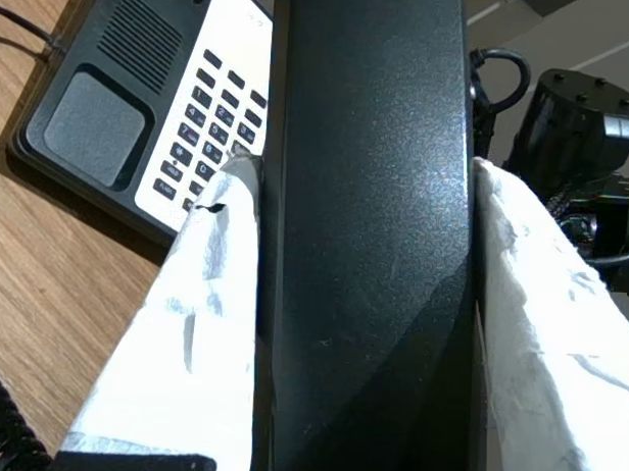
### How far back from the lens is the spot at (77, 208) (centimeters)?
roughly 37.6 cm

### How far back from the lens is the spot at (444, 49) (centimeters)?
roughly 10.8 cm

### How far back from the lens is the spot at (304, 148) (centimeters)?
roughly 10.1 cm

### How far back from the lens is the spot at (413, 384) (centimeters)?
roughly 9.4 cm

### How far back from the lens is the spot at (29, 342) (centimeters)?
roughly 33.6 cm

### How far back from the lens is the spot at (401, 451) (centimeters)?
roughly 9.2 cm

